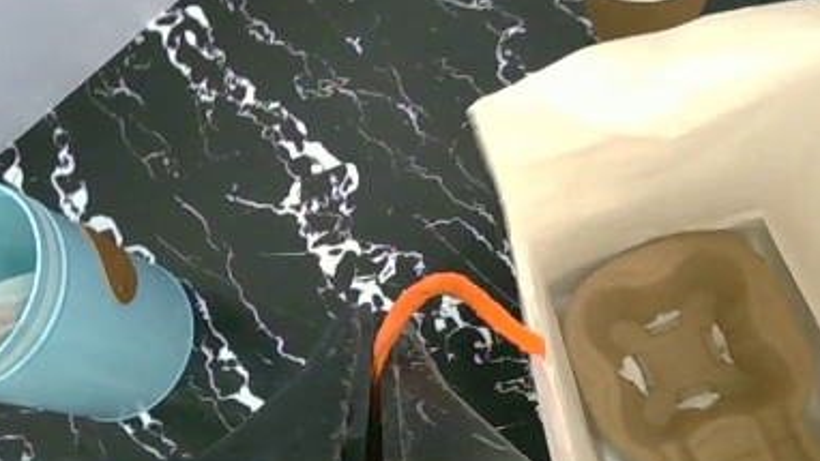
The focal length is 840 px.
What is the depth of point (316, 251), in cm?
53.1
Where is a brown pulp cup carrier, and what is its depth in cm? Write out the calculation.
Position in the image: (683, 318)
Edge pixels: (601, 432), (809, 343)
Span in the image = √((809 - 601)² + (432 - 343)²) = 226 px
Real span ≈ 9.6 cm
Depth = focal length · real span / span in the image = 840 · 9.6 / 226 = 35.7 cm
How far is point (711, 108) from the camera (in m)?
0.249
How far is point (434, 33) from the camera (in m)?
0.559
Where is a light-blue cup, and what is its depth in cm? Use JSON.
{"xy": [97, 346], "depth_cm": 44.3}
